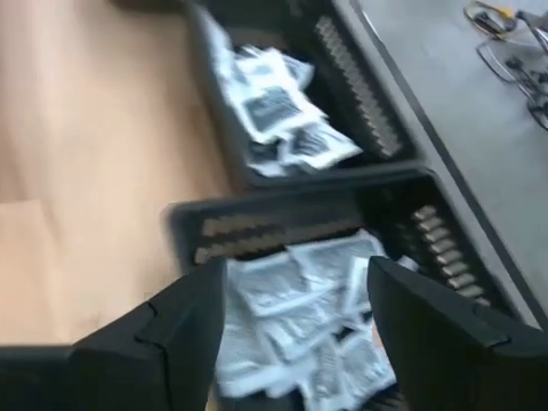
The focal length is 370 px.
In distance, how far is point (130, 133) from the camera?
0.213 metres

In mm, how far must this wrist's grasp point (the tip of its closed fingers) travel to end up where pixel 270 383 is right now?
77

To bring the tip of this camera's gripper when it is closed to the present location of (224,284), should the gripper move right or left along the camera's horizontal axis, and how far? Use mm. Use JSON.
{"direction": "left", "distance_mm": 21}

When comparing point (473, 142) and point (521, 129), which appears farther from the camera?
point (521, 129)

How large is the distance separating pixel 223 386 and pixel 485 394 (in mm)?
115

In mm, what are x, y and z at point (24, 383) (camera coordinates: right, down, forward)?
(-25, 18, 36)

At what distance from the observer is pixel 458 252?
0.668 ft

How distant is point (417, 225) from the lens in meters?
0.222

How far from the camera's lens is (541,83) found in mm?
2266

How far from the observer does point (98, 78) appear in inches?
8.74

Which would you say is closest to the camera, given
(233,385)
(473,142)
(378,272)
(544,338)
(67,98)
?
(544,338)

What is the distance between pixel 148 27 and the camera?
257 millimetres

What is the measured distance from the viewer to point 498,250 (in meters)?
1.479

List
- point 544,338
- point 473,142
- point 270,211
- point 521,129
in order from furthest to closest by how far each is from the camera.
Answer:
point 521,129, point 473,142, point 270,211, point 544,338

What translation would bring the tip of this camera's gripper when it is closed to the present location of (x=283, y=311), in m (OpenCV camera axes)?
(-0.003, 0.033, 0.072)

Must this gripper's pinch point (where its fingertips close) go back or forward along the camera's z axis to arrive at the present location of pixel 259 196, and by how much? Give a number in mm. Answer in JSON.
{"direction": "forward", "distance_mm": 51}

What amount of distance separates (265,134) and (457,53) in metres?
2.388

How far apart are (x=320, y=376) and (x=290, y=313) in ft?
0.103

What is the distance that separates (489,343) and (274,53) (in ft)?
0.714

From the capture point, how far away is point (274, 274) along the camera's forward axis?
193mm

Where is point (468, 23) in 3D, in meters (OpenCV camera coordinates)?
(1.258, -1.179, 2.432)

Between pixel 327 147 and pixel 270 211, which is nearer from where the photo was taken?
pixel 270 211

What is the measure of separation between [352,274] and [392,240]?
4.0 cm

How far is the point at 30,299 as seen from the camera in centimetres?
15.6

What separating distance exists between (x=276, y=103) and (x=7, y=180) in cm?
14.9

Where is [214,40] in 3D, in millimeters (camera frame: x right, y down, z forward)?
(-32, -87, 195)

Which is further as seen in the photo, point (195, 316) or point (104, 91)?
point (104, 91)
